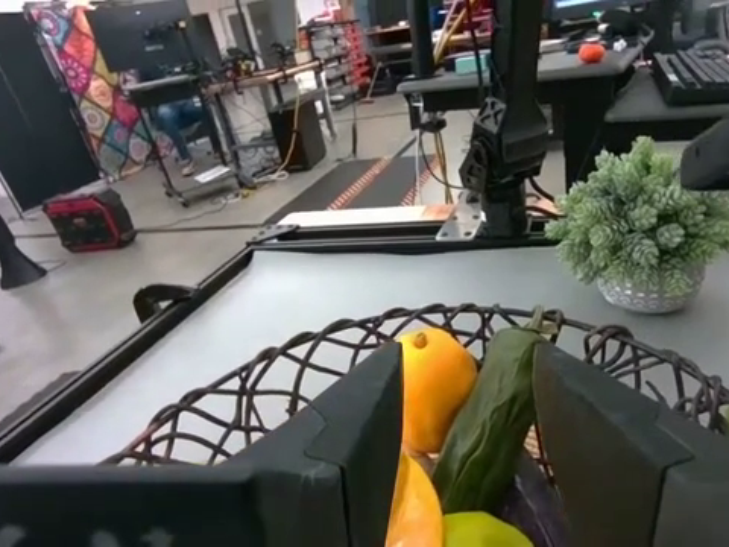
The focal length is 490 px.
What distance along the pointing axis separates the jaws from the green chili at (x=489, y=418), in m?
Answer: 0.11 meters
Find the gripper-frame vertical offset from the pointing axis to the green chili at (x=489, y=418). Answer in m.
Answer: down by 0.09 meters
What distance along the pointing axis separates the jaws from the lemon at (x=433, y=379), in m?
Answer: 0.13 meters
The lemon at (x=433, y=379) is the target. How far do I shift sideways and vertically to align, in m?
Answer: left by 0.01 meters, then down by 0.08 meters
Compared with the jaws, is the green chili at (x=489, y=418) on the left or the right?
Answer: right
